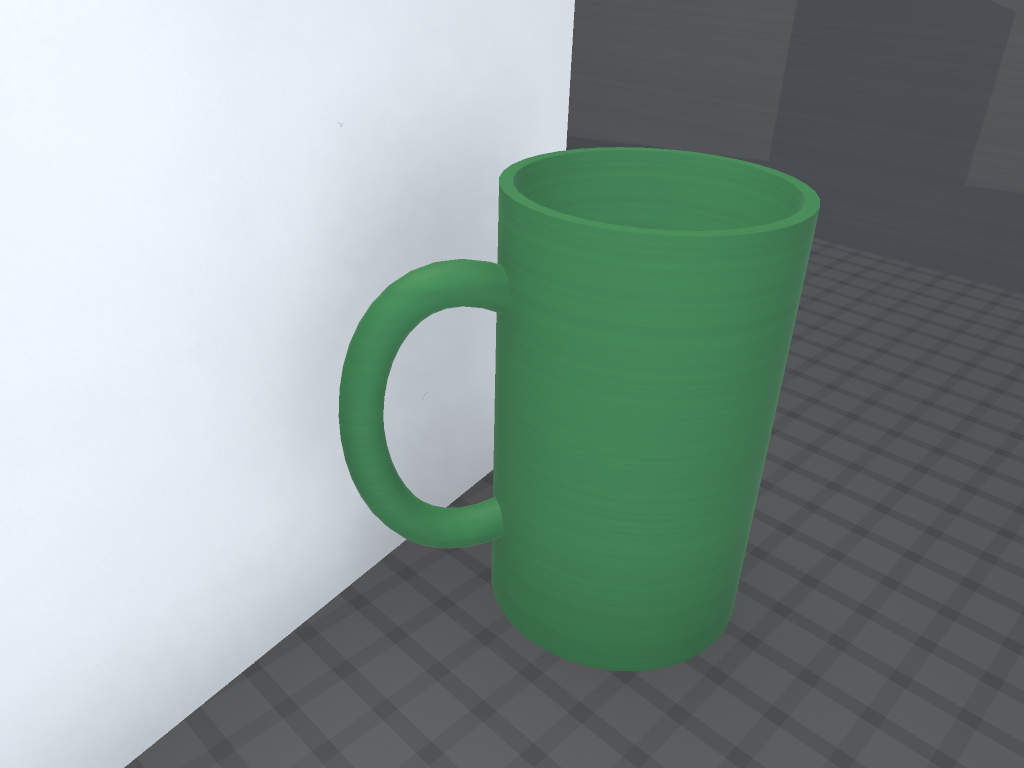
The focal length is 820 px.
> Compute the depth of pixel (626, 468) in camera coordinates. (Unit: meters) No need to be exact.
0.17 meters
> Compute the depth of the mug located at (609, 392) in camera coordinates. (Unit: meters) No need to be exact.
0.16 meters
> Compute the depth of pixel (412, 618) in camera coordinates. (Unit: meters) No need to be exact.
0.21 meters
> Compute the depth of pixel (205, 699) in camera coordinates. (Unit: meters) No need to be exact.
0.19 meters
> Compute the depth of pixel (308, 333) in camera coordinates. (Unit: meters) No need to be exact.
0.18 meters
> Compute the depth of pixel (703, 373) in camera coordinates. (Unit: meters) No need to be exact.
0.16 meters
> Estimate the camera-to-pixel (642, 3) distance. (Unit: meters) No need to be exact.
0.57 meters
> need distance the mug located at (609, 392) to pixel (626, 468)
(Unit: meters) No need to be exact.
0.02 meters
